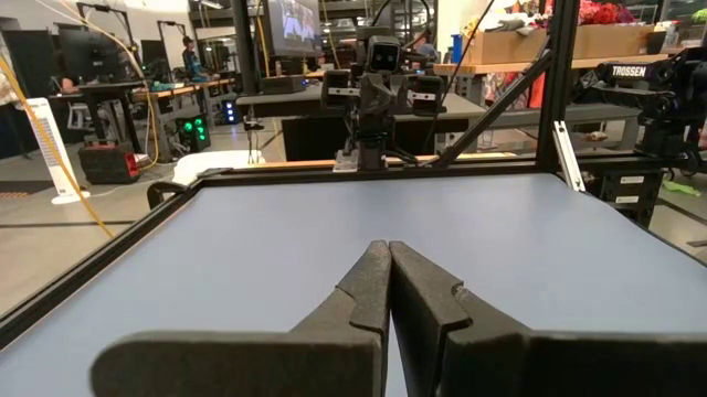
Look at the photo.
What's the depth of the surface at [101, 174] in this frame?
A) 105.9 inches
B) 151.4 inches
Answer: B) 151.4 inches
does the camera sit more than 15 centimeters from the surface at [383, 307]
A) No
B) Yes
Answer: A) No
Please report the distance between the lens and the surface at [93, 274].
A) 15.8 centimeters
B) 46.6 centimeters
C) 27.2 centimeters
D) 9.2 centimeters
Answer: B) 46.6 centimeters
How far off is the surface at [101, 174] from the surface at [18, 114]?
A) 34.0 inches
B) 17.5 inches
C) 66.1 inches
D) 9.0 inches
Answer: C) 66.1 inches
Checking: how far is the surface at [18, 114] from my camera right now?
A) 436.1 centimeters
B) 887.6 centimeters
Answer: A) 436.1 centimeters
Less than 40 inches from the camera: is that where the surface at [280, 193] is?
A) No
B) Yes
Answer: B) Yes
